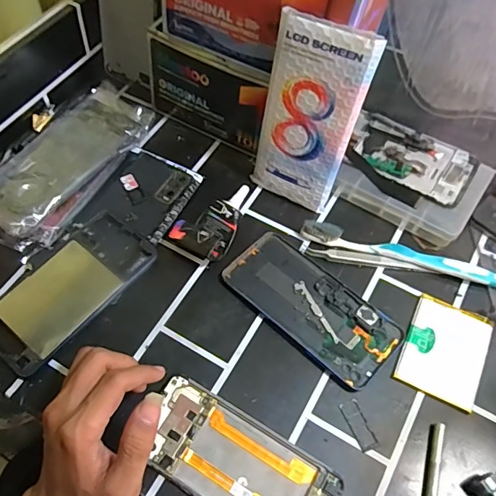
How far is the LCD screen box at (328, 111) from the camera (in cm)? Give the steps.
Opposite edges: (336, 23), (283, 197)
True span ≈ 16.0 cm
Span in the image = sqrt((336 - 283)^2 + (197 - 23)^2) = 182 px
Focal length ≈ 450 px
Distance from the camera = focal length * true span / span in the image = 450 * 16.0 / 182 = 39.6 cm
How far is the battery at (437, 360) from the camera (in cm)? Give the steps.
Opposite edges: (460, 309), (430, 396)
True span ≈ 7.7 cm
Span in the image = sqrt((460 - 430)^2 + (396 - 309)^2) = 92 px
Distance from the camera = focal length * true span / span in the image = 450 * 7.7 / 92 = 37.7 cm
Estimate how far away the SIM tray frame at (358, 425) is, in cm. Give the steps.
Opposite edges: (345, 401), (371, 450)
True span ≈ 4.3 cm
Span in the image = sqrt((371 - 345)^2 + (450 - 401)^2) = 55 px
Distance from the camera = focal length * true span / span in the image = 450 * 4.3 / 55 = 35.2 cm
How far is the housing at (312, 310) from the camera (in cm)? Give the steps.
Opposite edges: (245, 249), (383, 364)
True span ≈ 15.8 cm
Span in the image = sqrt((383 - 245)^2 + (364 - 249)^2) = 180 px
Distance from the camera = focal length * true span / span in the image = 450 * 15.8 / 180 = 39.5 cm
